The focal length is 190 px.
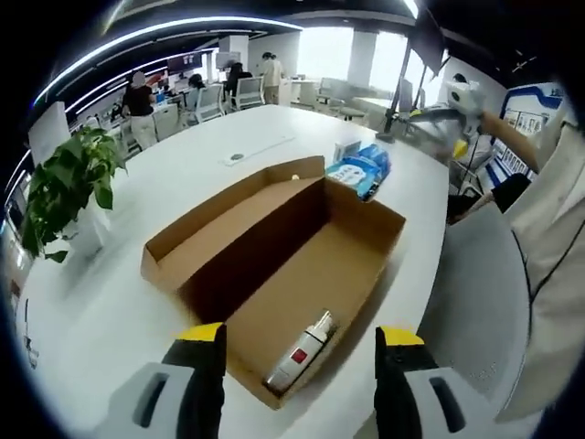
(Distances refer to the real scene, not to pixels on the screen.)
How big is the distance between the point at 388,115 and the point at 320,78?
4066mm

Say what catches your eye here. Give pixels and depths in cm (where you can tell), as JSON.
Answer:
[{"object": "tissue pack", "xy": [358, 171], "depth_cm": 42.3}, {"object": "grey chair", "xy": [484, 310]}, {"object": "potted plant", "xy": [64, 183]}, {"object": "brown cardboard shoe box", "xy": [274, 264], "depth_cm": 29.5}, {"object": "red label", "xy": [301, 352], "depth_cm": 19.1}]

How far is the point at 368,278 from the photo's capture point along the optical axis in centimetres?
29.1

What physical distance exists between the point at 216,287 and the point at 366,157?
1.546ft

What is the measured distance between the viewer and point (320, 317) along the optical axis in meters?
0.232

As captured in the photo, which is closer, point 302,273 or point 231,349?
point 231,349

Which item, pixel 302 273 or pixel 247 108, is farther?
pixel 247 108

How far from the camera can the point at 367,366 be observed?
20.6 centimetres

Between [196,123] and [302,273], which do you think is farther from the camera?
[196,123]

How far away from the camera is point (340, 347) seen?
224 millimetres

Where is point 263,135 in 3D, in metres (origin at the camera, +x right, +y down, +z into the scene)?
(-0.144, -0.392, 0.652)

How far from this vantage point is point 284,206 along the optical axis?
264 mm

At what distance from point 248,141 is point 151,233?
46.7cm

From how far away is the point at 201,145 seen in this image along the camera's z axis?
0.597 meters

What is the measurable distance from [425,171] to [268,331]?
0.730m

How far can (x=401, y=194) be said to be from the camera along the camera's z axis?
0.460 m

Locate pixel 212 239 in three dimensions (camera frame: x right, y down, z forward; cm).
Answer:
(-12.3, 0.1, 24.7)

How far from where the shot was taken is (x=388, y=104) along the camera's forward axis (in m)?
1.824
